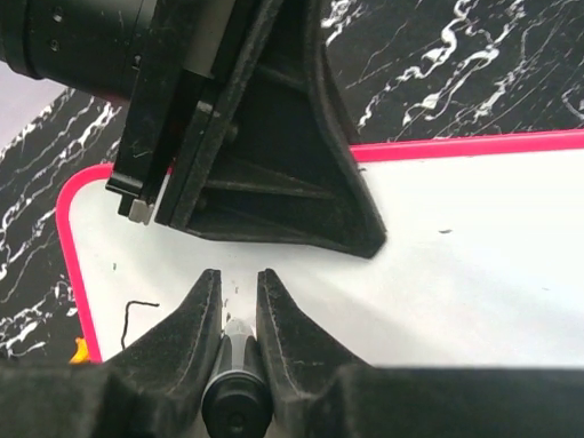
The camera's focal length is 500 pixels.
Q1. Estimate the distance from the camera to the point at column 293, row 309. I need it in cm. Roughly is fine. Just the number.
A1. 11

Q2. Which is more close to camera, the point at column 570, row 334 or the point at column 274, row 24?
A2. point at column 274, row 24

Q3. ok so the point at column 437, row 119 and the point at column 184, row 80, which one is further away from the camera in this shot
A3. point at column 437, row 119

Q4. What's the depth of the point at column 332, row 168 in this frame (cm)? Roughly is fine. Just the number.
A4. 16

Q5. Can you estimate how far the point at column 184, row 80 is from the point at column 570, row 334 (cm)? Roughly is fine. Just the number.
A5. 17

Q6. Find the distance between the point at column 190, row 60 and the camera. I need it in cm. Roughly is fine. Just the number.
A6. 13

Q7. Can you measure the point at column 274, row 24 to the point at column 293, row 309 (cm)? Roughly is fine. Just the number.
A7. 7

